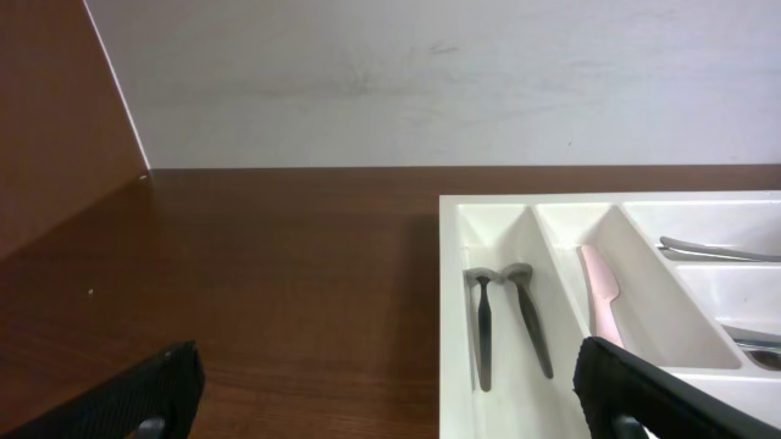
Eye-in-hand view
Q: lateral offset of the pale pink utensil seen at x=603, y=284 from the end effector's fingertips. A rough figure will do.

0.19 metres to the right

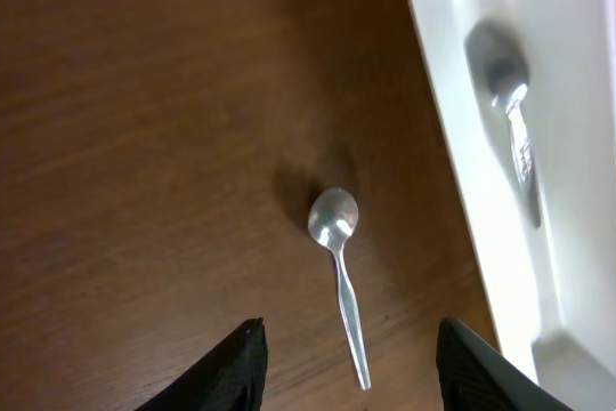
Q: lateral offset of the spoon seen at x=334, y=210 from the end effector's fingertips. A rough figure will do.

0.01 metres to the left

